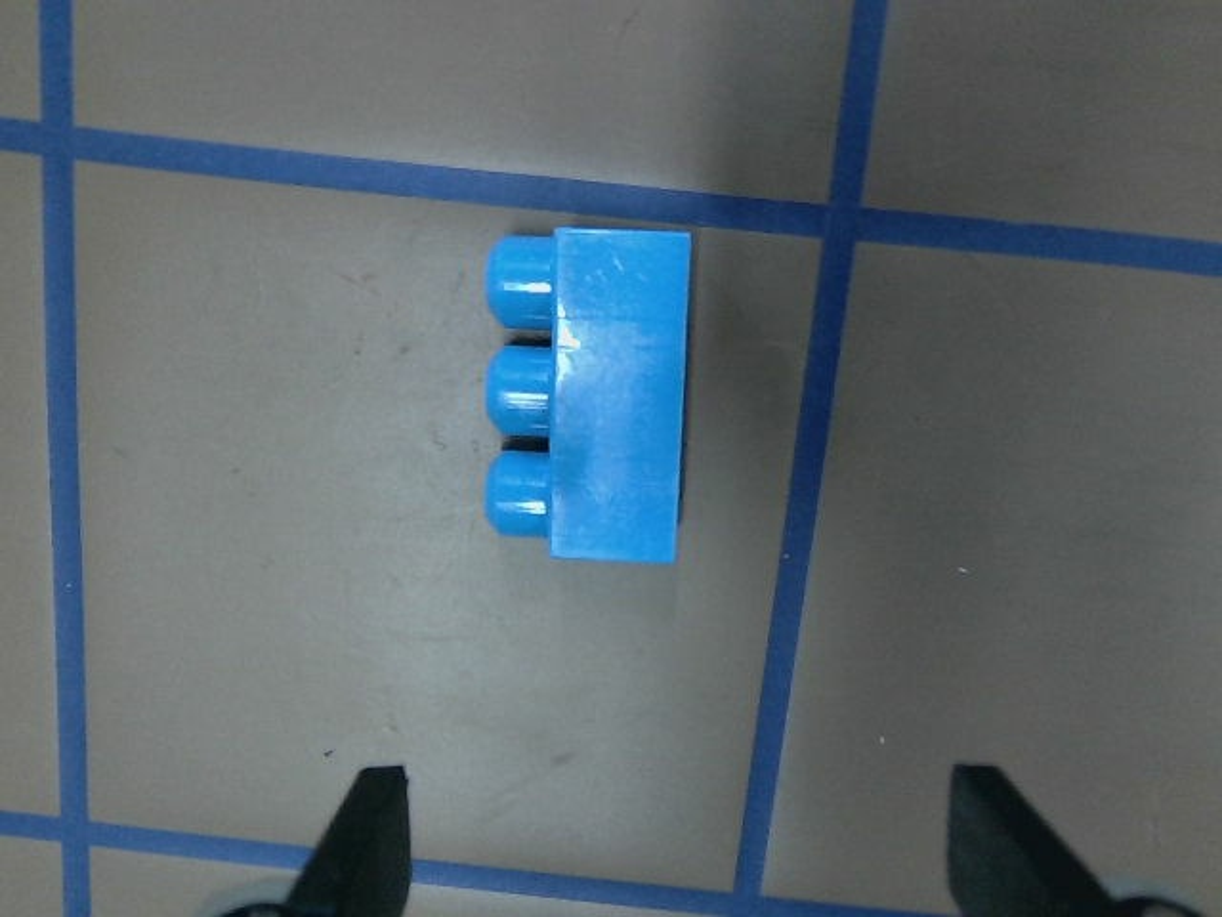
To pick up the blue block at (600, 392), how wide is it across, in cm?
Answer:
Around 5.7 cm.
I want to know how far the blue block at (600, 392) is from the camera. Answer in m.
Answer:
Around 0.253 m.
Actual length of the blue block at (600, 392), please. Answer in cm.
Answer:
Around 9.4 cm.
